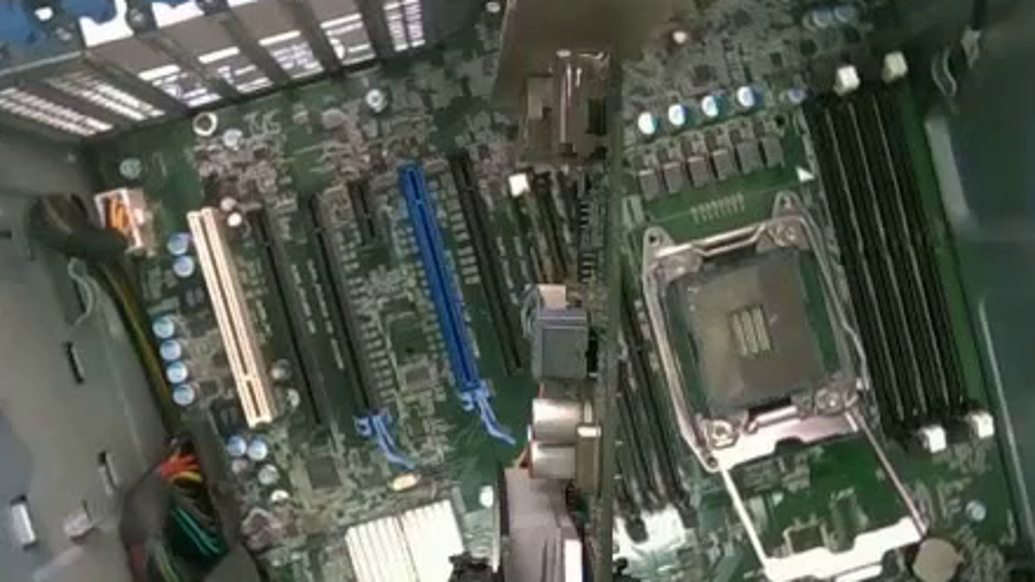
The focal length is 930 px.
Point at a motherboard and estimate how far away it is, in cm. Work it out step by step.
Pixel: (350, 238)
Edge pixels: (229, 465), (944, 229)
Apparent size = √((944 - 229)² + (465 - 229)²) = 753 px
Real size ≈ 30.4 cm
Distance = focal length × real size / apparent size = 930 × 30.4 / 753 = 37.5 cm
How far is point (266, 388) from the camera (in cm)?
35.9
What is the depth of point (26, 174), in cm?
31.0
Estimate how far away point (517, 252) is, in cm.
37.0
